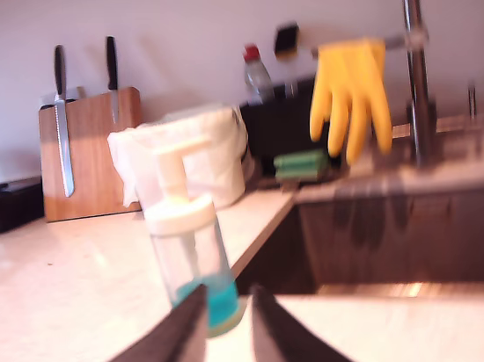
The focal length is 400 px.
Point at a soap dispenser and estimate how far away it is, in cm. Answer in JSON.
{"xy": [184, 228], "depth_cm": 31.5}
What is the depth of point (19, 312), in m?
0.48
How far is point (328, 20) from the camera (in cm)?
80.7
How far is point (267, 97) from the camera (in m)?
0.81
